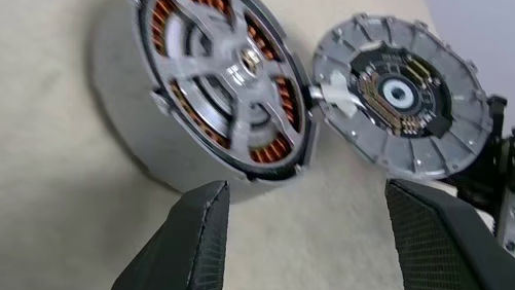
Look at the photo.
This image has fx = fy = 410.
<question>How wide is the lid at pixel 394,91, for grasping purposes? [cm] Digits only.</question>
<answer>9.0</answer>
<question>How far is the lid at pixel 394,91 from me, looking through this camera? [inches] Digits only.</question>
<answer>7.8</answer>
